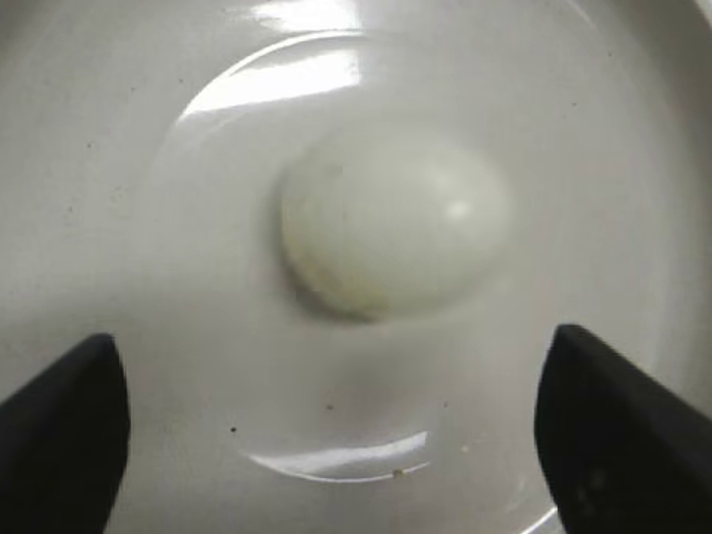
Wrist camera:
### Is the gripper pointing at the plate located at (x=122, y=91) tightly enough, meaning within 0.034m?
Nope

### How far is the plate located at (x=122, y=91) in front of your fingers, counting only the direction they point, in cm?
Roughly 7.9cm

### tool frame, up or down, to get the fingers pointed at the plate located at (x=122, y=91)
Up

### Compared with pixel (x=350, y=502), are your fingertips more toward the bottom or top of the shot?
Top

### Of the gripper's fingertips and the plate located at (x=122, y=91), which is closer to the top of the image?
The plate located at (x=122, y=91)

